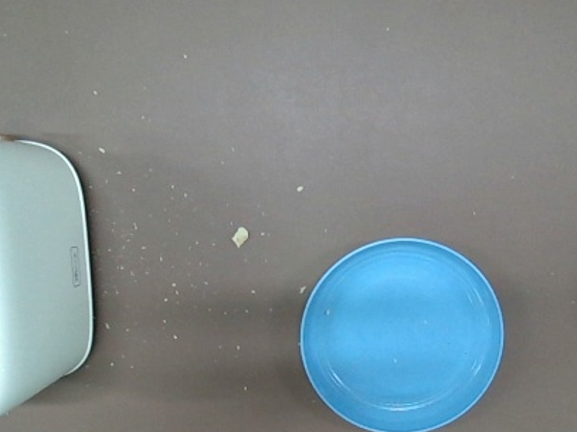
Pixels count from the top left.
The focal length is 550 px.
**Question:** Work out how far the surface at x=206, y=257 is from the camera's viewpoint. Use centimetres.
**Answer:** Close to 55.4 centimetres.

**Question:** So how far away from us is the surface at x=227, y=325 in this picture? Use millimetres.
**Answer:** 557 millimetres or so.

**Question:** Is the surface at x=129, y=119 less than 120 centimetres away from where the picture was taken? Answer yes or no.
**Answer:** Yes.

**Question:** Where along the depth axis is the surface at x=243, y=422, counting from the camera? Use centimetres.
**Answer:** About 56.1 centimetres.

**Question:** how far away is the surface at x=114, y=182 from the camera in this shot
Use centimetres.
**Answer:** Somewhere near 55.7 centimetres.

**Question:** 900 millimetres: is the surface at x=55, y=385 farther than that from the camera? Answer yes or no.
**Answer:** No.

